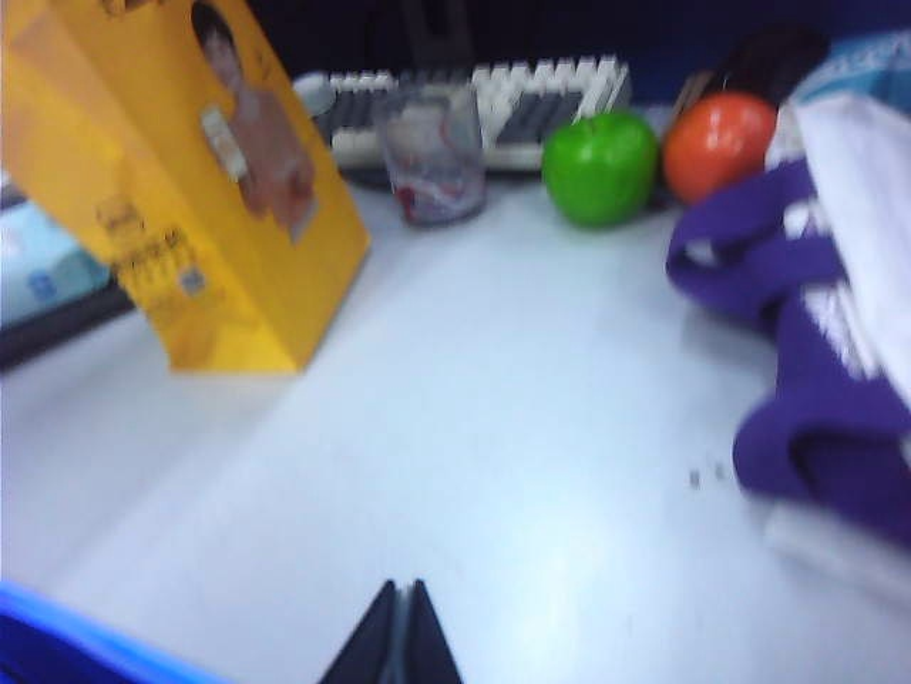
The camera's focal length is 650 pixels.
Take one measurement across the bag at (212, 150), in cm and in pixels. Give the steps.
True size ≈ 14.5 cm
Opposite edges: (71, 231), (297, 102)
Size in pixels = √((297 − 71)² + (231 − 102)²) = 260 px
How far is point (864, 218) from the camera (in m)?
0.297
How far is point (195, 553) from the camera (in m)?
0.296
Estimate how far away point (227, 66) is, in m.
0.337
